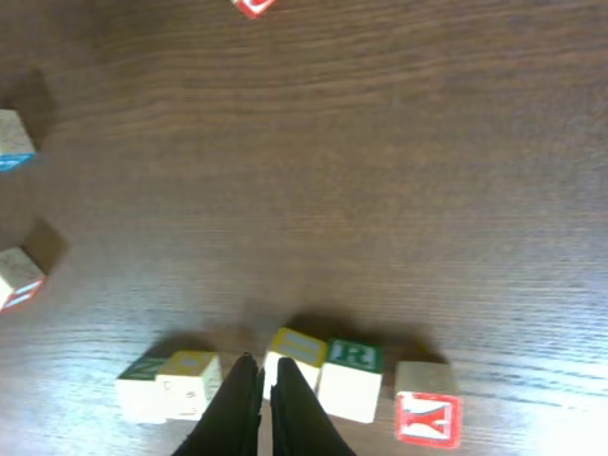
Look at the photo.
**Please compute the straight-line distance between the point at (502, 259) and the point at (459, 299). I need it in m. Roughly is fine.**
0.03 m

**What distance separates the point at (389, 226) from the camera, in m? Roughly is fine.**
0.23 m

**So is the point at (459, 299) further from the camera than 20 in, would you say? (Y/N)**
N

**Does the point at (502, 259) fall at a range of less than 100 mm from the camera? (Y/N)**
N

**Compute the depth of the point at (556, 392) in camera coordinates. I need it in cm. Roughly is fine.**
23 cm

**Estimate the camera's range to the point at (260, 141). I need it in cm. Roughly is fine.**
23 cm

